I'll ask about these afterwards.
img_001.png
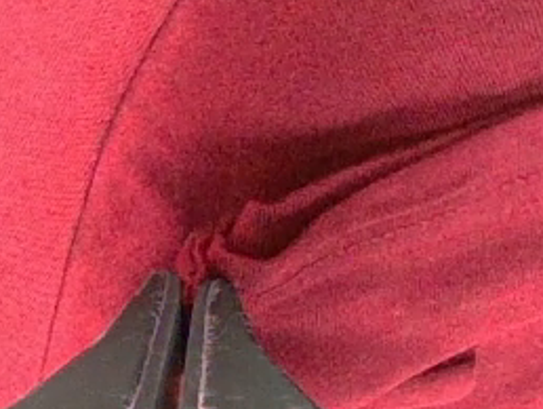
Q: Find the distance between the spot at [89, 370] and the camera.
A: That's 98 mm.
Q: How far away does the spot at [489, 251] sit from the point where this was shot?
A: Roughly 159 mm from the viewpoint.
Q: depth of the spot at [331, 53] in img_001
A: The camera is 134 mm from the spot at [331, 53] in img_001.
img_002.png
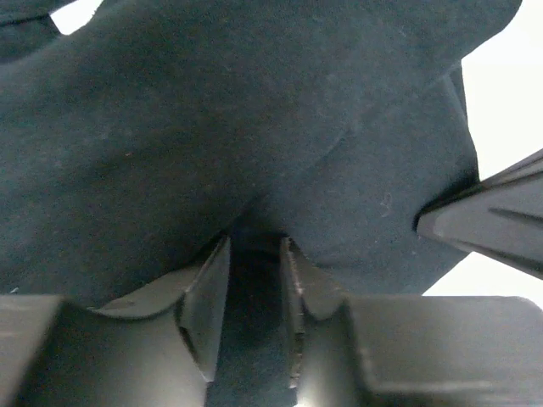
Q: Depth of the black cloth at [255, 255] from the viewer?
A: Depth: 152 mm.
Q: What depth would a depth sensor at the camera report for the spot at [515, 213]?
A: Approximately 146 mm.
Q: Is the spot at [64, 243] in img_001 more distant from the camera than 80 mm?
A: yes
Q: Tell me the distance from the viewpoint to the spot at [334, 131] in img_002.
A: 145 mm.
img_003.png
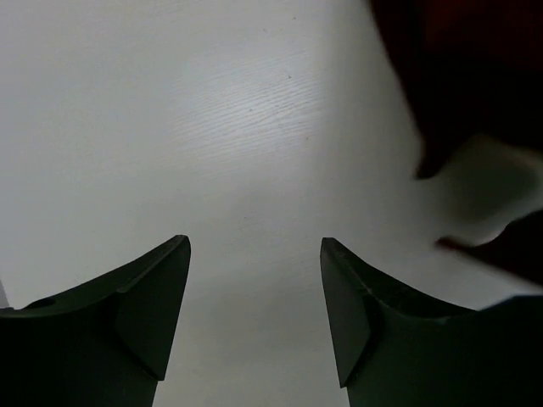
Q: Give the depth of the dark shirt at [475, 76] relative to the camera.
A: Estimated at 380 mm.
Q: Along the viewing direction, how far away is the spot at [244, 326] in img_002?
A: About 154 mm.
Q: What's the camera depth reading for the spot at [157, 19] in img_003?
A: Estimated at 373 mm.
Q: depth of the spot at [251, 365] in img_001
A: The depth is 100 mm.
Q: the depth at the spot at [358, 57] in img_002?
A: It's about 138 mm away.
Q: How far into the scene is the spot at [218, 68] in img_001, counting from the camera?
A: It's 135 mm away.
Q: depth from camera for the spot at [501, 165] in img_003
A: Its depth is about 390 mm.
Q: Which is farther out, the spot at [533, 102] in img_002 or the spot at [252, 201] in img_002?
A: The spot at [533, 102] in img_002, it's more distant.
